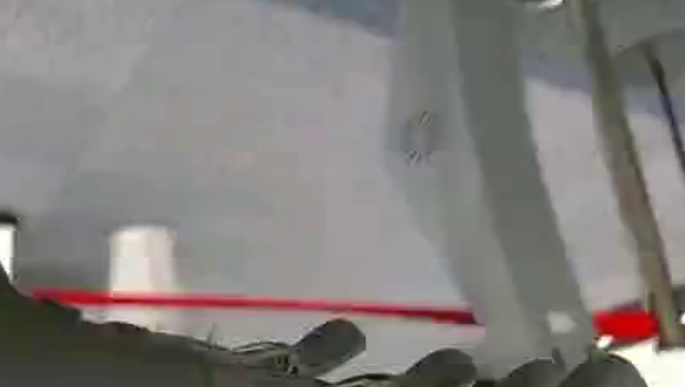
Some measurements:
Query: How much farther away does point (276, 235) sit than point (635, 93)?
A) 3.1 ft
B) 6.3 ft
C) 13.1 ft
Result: A
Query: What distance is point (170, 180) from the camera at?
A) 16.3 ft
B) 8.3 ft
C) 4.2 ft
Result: B
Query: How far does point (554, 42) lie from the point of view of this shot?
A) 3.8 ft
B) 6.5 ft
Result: B
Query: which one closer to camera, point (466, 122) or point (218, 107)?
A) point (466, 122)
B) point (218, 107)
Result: A
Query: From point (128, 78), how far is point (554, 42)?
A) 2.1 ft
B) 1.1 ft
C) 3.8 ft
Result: C
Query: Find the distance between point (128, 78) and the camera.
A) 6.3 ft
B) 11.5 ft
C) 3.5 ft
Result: A
